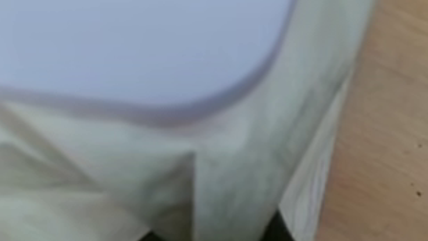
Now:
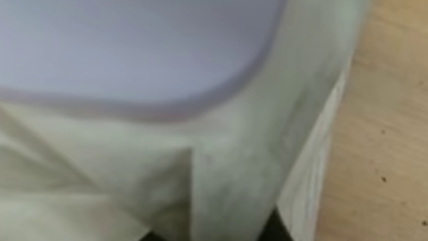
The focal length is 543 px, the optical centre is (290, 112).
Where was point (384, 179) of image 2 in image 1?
[419, 193]
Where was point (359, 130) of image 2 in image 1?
[396, 142]
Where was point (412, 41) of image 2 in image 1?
out of view
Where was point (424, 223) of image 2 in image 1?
out of view
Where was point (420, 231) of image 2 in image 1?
out of view
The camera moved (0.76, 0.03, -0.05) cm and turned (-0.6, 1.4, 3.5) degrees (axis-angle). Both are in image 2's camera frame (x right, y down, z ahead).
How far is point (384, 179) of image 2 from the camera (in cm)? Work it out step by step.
Match in image 1: (419, 193)
Lens distortion: small
Corrected for the turn = (419, 193) rotated by (0.6, -1.4, -3.5) degrees = (409, 179)
Disparity in x = 409 - 384 = 25 px
Pixels from centre = 409 - 290 = 119 px
Depth = (focal length * move right - pixels from centre * move ahead) / disparity = (543 * 0.76 - 119 * (-0.05)) / 25 = (412.68 - (-5.95)) / 25 = 418.63 / 25 = 16.7 cm
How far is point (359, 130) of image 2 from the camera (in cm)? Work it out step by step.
Match in image 1: (396, 142)
Lens distortion: small
Corrected for the turn = (396, 142) rotated by (0.6, -1.4, -3.5) degrees = (384, 130)
Disparity in x = 384 - 359 = 25 px
Pixels from centre = 384 - 290 = 94 px
Depth = (focal length * move right - pixels from centre * move ahead) / disparity = (543 * 0.76 - 94 * (-0.05)) / 25 = (412.68 - (-4.7)) / 25 = 417.38 / 25 = 16.7 cm
